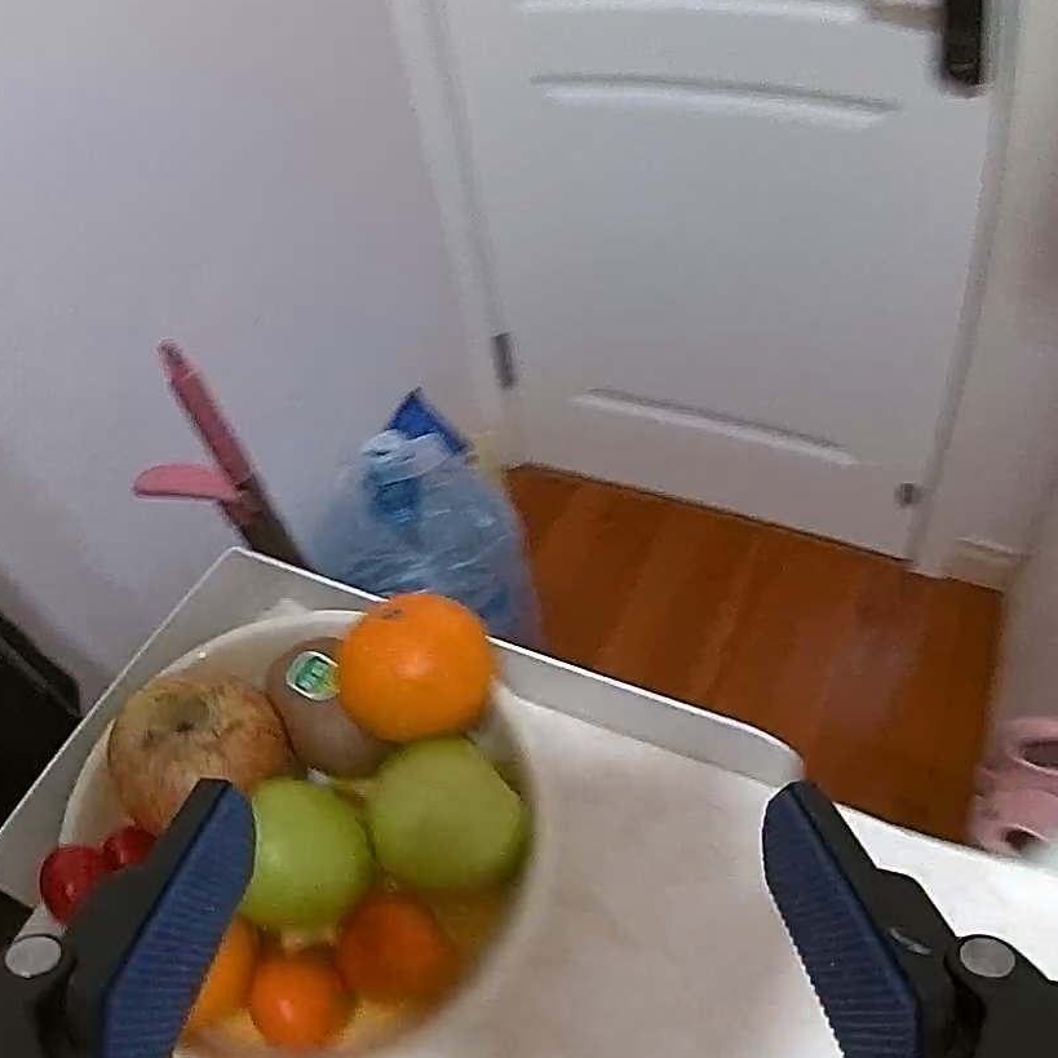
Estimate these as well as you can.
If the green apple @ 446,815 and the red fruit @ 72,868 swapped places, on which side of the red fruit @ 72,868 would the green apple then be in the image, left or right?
Left

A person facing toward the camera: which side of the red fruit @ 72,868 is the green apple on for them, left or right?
Left

